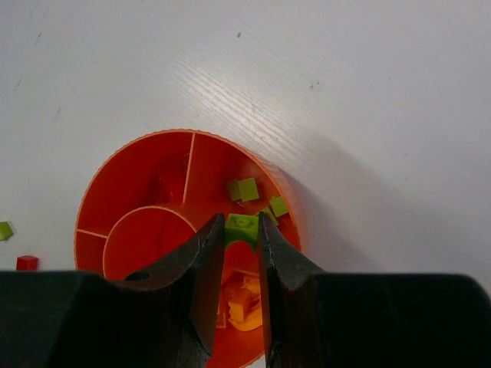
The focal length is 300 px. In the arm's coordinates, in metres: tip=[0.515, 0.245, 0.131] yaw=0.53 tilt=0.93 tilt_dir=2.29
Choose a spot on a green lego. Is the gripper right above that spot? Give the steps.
Green lego: pixel (242, 226)
Going straight down, the gripper lands at: (240, 219)
Offset right in the picture ≈ 0.002 m
Offset up in the picture ≈ -0.003 m
Picture right, in the arm's axes = (cos(yaw), sin(yaw)) = (cos(0.53), sin(0.53)) = (0.863, 0.506)
Picture up, in the arm's axes = (-sin(yaw), cos(yaw)) = (-0.506, 0.863)
Move = offset right · picture right + offset up · picture up = 0.002 · (0.863, 0.506) + (-0.003) · (-0.506, 0.863) = (0.003, -0.002) m
Goal = tip + move = (0.515, 0.245) + (0.003, -0.002) = (0.518, 0.243) m
Length of the move = √(0.003² + (-0.002)²) = 0.004 m
Lined up (within 0.02 m)? 0.004 < 0.02, so yes
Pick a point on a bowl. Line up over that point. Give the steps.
Bowl: pixel (123, 165)
Going straight down, the gripper lands at: (240, 219)
Offset right in the picture ≈ -0.089 m
Offset up in the picture ≈ 0.031 m
Picture right, in the arm's axes = (cos(yaw), sin(yaw)) = (cos(0.53), sin(0.53)) = (0.863, 0.506)
Picture up, in the arm's axes = (-sin(yaw), cos(yaw)) = (-0.506, 0.863)
Move = offset right · picture right + offset up · picture up = -0.089 · (0.863, 0.506) + 0.031 · (-0.506, 0.863) = (-0.092, -0.018) m
Goal = tip + move = (0.515, 0.245) + (-0.092, -0.018) = (0.423, 0.227) m
Length of the move = √((-0.092)² + (-0.018)²) = 0.094 m
Already lined up (within 0.02 m)? 0.094 ≥ 0.02, so no
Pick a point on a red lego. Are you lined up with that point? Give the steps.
Red lego: pixel (27, 262)
Going straight down, the gripper lands at: (240, 219)
Offset right in the picture ≈ -0.267 m
Offset up in the picture ≈ -0.062 m
Picture right, in the arm's axes = (cos(yaw), sin(yaw)) = (cos(0.53), sin(0.53)) = (0.863, 0.506)
Picture up, in the arm's axes = (-sin(yaw), cos(yaw)) = (-0.506, 0.863)
Move = offset right · picture right + offset up · picture up = -0.267 · (0.863, 0.506) + (-0.062) · (-0.506, 0.863) = (-0.199, -0.189) m
Goal = tip + move = (0.515, 0.245) + (-0.199, -0.189) = (0.316, 0.056) m
Length of the move = √((-0.199)² + (-0.189)²) = 0.274 m
Lined up (within 0.02 m)? 0.274 ≥ 0.02, so no
